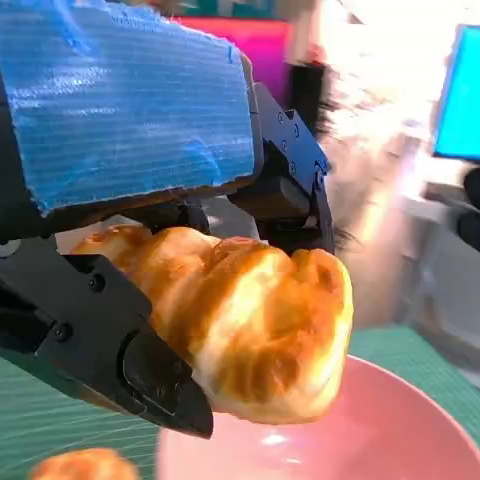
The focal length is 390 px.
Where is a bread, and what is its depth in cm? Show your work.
Location: (93, 464)
Edge pixels: (39, 464), (132, 464)
Size in the image = 132 − 39 = 93 px
True size ≈ 6.0 cm
Depth = focal length × true size ÷ size in the image = 390 × 6.0 ÷ 93 = 25.2 cm
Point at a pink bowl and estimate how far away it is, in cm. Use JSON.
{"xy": [382, 430], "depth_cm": 29.9}
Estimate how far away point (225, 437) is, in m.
0.280
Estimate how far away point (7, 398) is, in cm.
35.9
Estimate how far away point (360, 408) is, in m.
0.311
